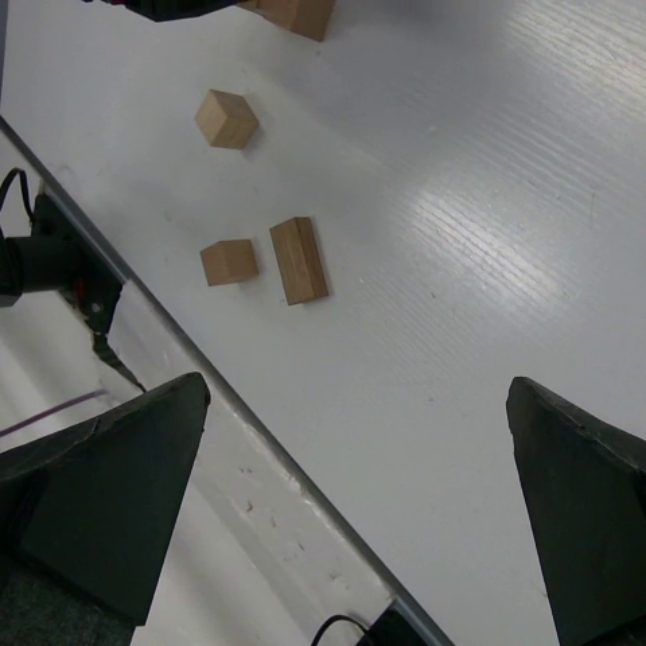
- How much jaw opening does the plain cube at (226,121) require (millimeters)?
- About 41 mm across.
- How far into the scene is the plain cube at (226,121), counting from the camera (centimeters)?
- 38.0 cm from the camera.
